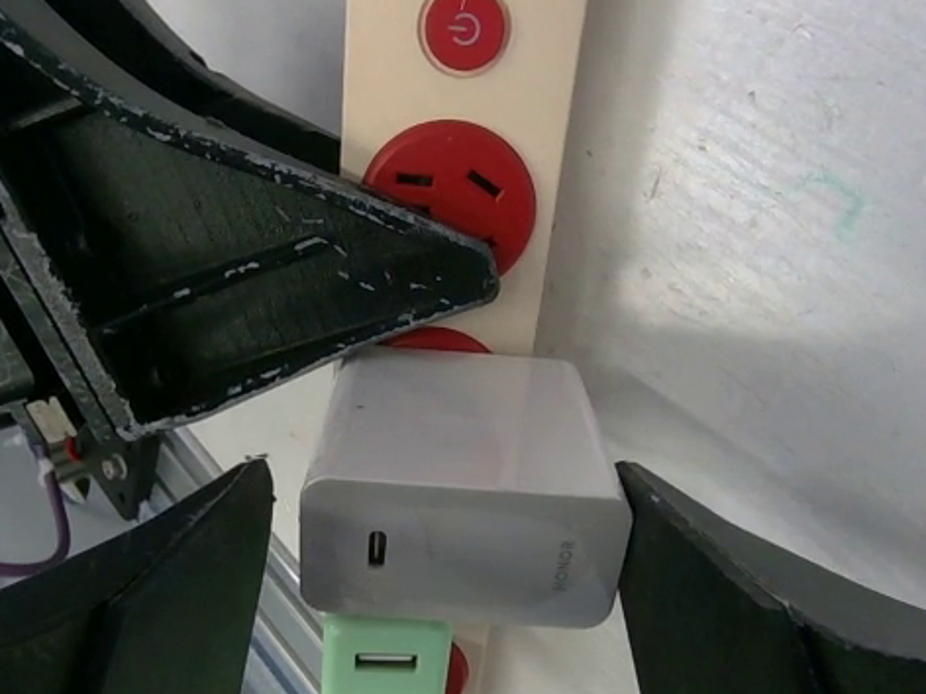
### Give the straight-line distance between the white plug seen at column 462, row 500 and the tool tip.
2.8 centimetres

